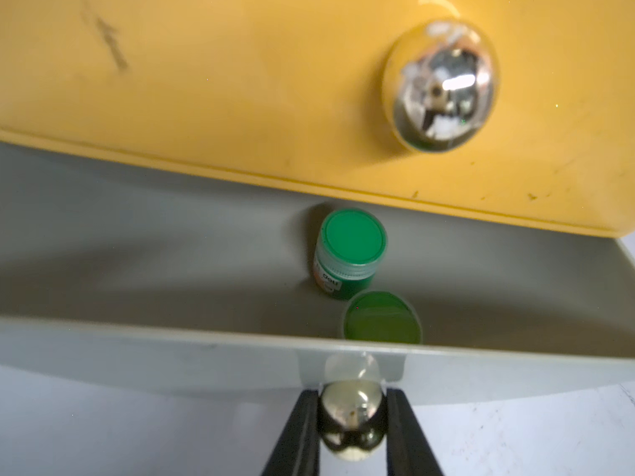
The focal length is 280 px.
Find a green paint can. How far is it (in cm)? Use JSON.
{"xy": [351, 240], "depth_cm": 12.6}
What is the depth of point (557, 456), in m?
0.157
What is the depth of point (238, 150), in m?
0.072
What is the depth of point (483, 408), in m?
0.161
